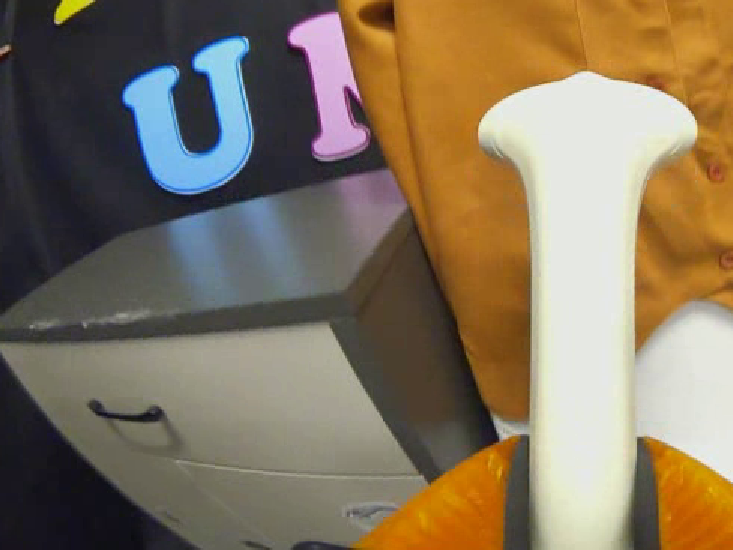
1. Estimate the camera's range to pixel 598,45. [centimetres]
Around 27.9 centimetres.
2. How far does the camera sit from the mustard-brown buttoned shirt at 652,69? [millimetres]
Around 273 millimetres.
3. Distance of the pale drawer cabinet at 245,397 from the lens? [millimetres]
Around 339 millimetres.
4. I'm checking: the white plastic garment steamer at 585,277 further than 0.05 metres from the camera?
Yes.
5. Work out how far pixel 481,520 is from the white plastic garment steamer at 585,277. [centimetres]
Around 7.8 centimetres.
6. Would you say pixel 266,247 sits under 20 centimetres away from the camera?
No.
